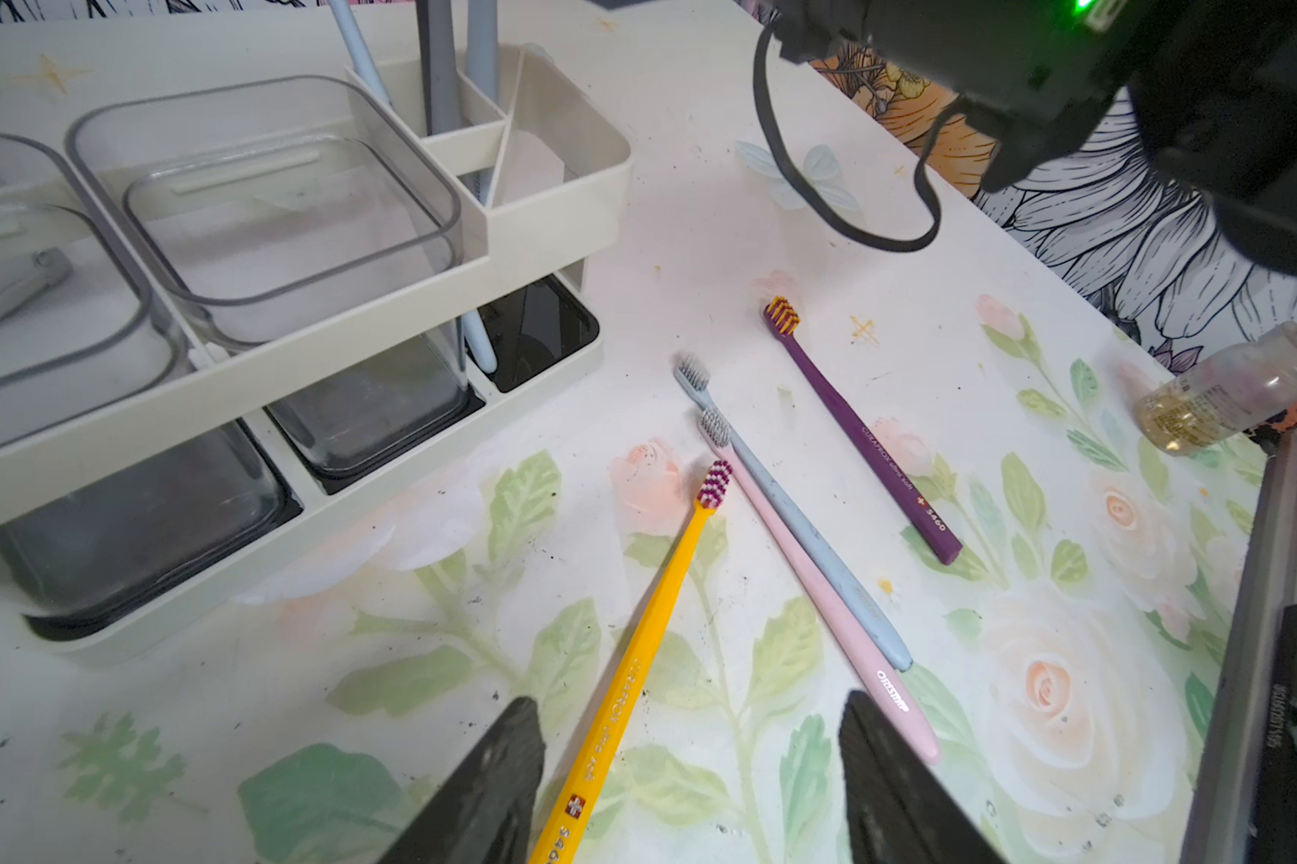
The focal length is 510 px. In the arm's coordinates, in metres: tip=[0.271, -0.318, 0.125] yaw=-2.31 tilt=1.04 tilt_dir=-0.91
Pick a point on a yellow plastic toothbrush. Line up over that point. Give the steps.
Yellow plastic toothbrush: at (562, 835)
Spot straight below the gripper: (613, 748)
Error right in the picture ≈ -0.016 m
Error up in the picture ≈ -0.024 m
Picture right, in the arm's axes = (cos(yaw), sin(yaw)) = (cos(-2.31), sin(-2.31)) = (-0.674, -0.739)
Picture up, in the arm's axes = (-sin(yaw), cos(yaw)) = (0.739, -0.674)
Move = error right × picture right + error up × picture up = -0.016 × (-0.674, -0.739) + (-0.024) × (0.739, -0.674) = (-0.007, 0.028) m
New position = tip + move = (0.271, -0.318) + (-0.007, 0.028) = (0.264, -0.290) m
Length of the move = √((-0.007)² + 0.028²) = 0.029 m
Lined up already (within 0.02 m)? 0.029 ≥ 0.02, so no
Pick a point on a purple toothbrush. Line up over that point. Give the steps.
Purple toothbrush: at (779, 313)
Spot straight below the gripper: (613, 748)
Error right in the picture ≈ 0.087 m
Error up in the picture ≈ 0.227 m
Picture right, in the arm's axes = (cos(yaw), sin(yaw)) = (cos(-2.31), sin(-2.31)) = (-0.674, -0.739)
Picture up, in the arm's axes = (-sin(yaw), cos(yaw)) = (0.739, -0.674)
Move = error right × picture right + error up × picture up = 0.087 × (-0.674, -0.739) + 0.227 × (0.739, -0.674) = (0.109, -0.217) m
New position = tip + move = (0.271, -0.318) + (0.109, -0.217) = (0.380, -0.535) m
Length of the move = √(0.109² + (-0.217)²) = 0.243 m
Lined up already (within 0.02 m)? 0.243 ≥ 0.02, so no
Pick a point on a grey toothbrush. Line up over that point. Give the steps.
Grey toothbrush: at (693, 379)
Spot straight below the gripper: (613, 748)
Error right in the picture ≈ 0.032 m
Error up in the picture ≈ 0.171 m
Picture right, in the arm's axes = (cos(yaw), sin(yaw)) = (cos(-2.31), sin(-2.31)) = (-0.674, -0.739)
Picture up, in the arm's axes = (-sin(yaw), cos(yaw)) = (0.739, -0.674)
Move = error right × picture right + error up × picture up = 0.032 × (-0.674, -0.739) + 0.171 × (0.739, -0.674) = (0.105, -0.139) m
New position = tip + move = (0.271, -0.318) + (0.105, -0.139) = (0.376, -0.457) m
Length of the move = √(0.105² + (-0.139)²) = 0.174 m
Lined up already (within 0.02 m)? 0.174 ≥ 0.02, so no
